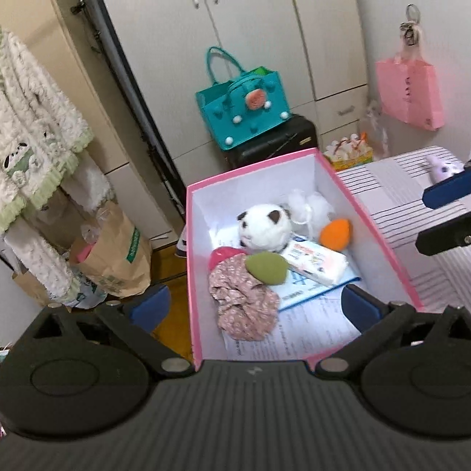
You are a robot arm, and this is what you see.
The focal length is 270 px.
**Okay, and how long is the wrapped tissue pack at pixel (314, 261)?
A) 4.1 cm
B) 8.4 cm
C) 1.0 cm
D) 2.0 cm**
B)

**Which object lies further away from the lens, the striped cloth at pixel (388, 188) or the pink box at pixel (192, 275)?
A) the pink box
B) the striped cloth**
B)

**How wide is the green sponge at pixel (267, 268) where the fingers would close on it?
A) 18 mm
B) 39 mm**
B)

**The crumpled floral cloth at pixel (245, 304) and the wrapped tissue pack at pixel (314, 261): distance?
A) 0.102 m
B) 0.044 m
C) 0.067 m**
A)

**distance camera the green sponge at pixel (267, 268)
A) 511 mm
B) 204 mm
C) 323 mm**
C)

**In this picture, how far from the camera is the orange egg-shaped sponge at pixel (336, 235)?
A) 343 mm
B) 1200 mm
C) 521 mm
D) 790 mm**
A)

